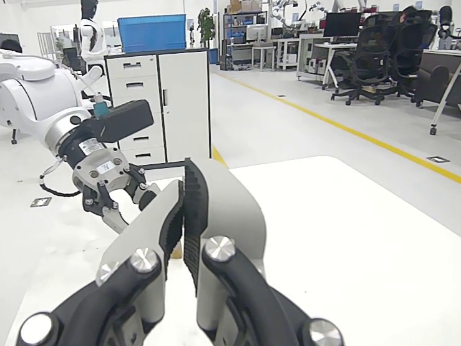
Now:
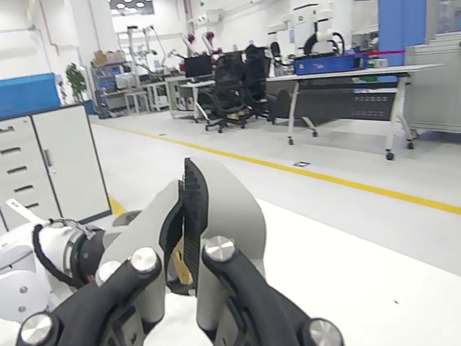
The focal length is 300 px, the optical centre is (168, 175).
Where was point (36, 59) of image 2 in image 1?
[173, 1]
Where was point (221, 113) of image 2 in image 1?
[355, 83]
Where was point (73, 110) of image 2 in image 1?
[195, 55]
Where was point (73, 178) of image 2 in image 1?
[181, 122]
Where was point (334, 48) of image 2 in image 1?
out of view
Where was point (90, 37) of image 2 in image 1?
out of view
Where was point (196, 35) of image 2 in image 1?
out of view
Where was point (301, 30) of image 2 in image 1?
out of view
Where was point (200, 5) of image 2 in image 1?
out of view
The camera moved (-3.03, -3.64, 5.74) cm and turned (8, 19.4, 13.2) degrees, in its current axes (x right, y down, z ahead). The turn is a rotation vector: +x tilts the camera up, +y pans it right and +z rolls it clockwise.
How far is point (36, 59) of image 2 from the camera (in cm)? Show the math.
Same point in image 1: (173, 1)
Lens distortion: small
Without the rotation = (173, 1) rotated by (-8, -19.4, -13.2) degrees = (35, 58)
Disparity in x = 35 - 36 = -1 px, too small to triangulate
Depth by eye ≈ 628.3 cm
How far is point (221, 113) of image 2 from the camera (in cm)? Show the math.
Same point in image 1: (355, 83)
Lens distortion: small
Without the rotation = (355, 83) rotated by (-8, -19.4, -13.2) degrees = (215, 112)
Disparity in x = 215 - 221 = -6 px, too small to triangulate
Depth by eye ≈ 443.1 cm
